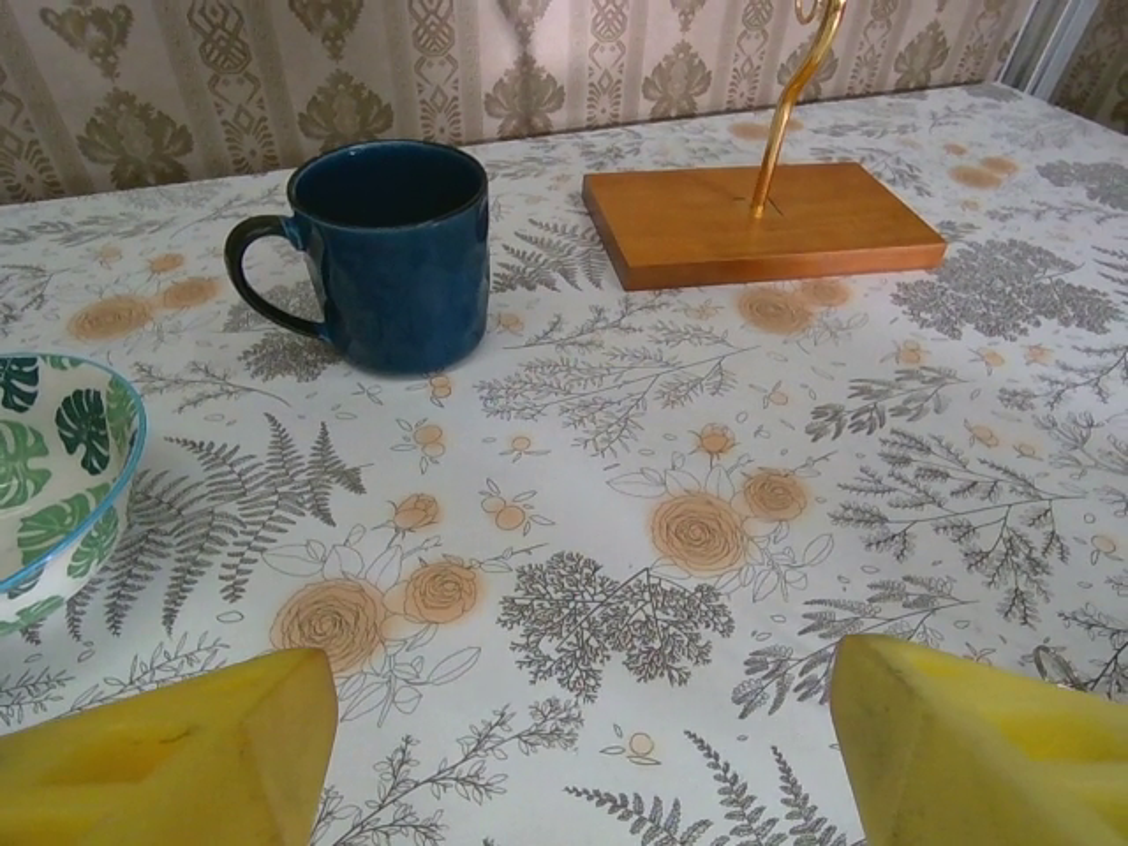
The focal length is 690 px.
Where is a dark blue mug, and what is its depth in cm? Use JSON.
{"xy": [392, 249], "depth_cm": 28.3}
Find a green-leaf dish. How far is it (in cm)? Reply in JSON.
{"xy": [36, 474], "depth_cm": 27.0}
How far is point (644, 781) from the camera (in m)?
0.214
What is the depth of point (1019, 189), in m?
0.534
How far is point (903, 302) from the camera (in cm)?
41.2
